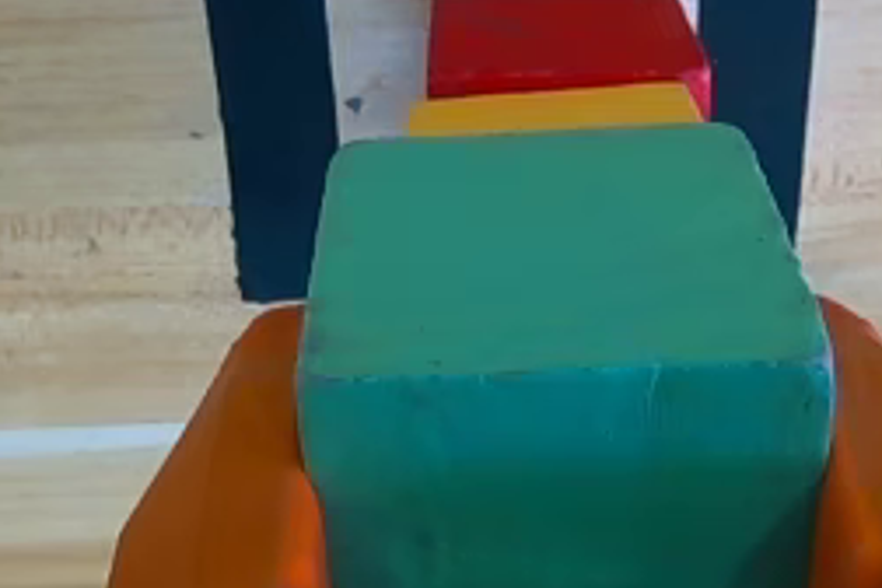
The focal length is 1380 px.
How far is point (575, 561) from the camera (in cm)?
11.2
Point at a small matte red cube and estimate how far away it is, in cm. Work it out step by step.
Position in the image: (502, 36)
Edges: (433, 34), (702, 52)
Size in pixels = √((702 - 433)² + (52 - 34)²) = 270 px
Actual size ≈ 4.1 cm
Depth = focal length × actual size / size in pixels = 1380 × 4.1 / 270 = 21.0 cm
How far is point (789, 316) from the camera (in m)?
0.11
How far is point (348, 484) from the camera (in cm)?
10.9
